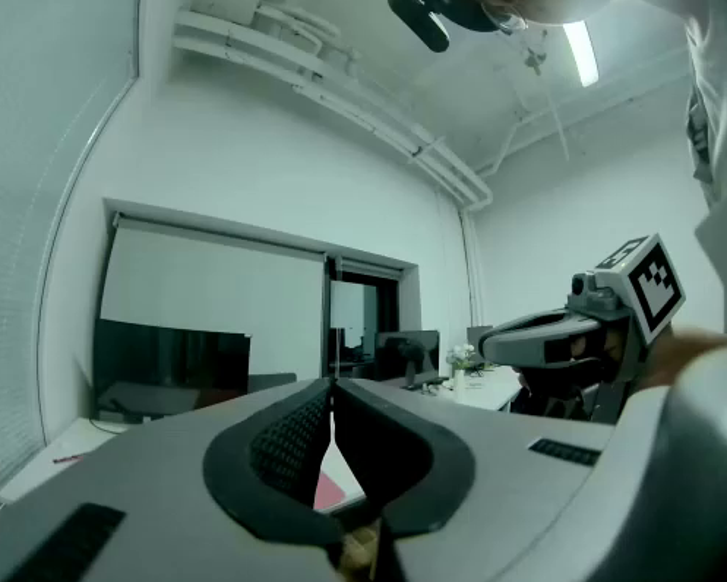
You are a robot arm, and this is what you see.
**Question:** Which is nearer in depth, the surface at x=527, y=208 or the surface at x=202, y=149?
**Answer:** the surface at x=202, y=149

**Question:** What distance is there between the surface at x=310, y=364 and the surface at x=527, y=208?
**Answer:** approx. 3.23 m

**Question:** Depth estimate for the surface at x=157, y=220, please.
**Answer:** approx. 0.87 m

**Question:** Straight-line distance, the surface at x=157, y=220 to the surface at x=391, y=228?
**Answer:** approx. 1.76 m

